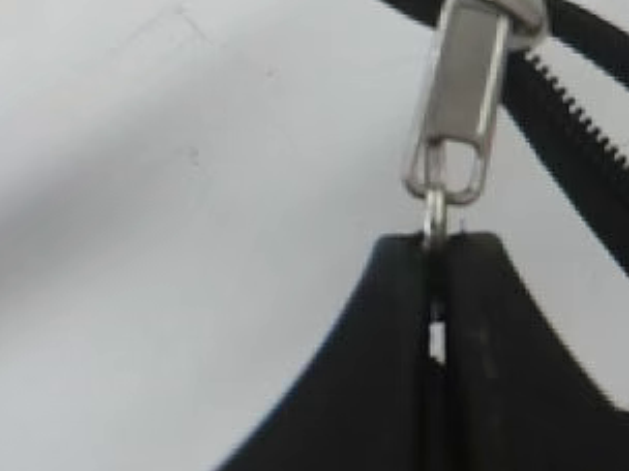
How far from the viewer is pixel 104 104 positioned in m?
0.46

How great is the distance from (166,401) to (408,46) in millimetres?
162

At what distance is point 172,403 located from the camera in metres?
0.39

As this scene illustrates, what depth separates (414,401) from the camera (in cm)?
8.8

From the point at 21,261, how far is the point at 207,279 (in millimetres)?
91

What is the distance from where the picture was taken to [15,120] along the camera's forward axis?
484mm

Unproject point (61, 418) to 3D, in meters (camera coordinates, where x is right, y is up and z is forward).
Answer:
(-0.092, -0.066, 0.405)

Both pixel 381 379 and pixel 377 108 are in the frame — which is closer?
pixel 381 379

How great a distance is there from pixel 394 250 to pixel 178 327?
29.3cm

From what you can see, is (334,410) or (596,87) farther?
(596,87)

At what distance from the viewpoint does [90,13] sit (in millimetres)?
494

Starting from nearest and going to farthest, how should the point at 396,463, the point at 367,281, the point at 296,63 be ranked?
the point at 396,463 → the point at 367,281 → the point at 296,63

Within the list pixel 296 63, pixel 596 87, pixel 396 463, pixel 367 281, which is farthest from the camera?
pixel 296 63

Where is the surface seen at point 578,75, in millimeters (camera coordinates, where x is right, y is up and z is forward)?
(97, 59, 365)

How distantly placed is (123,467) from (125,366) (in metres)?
0.04

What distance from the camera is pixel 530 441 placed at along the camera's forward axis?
78 mm

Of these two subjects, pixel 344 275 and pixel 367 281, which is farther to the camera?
pixel 344 275

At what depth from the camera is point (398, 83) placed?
399 mm

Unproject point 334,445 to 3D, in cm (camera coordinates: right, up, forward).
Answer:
(0.2, -1.6, 8.0)

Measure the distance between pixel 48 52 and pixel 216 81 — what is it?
10.0 cm

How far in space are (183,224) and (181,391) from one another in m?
0.07

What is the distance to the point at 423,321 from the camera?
9.8 cm

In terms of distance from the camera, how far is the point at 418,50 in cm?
40.1
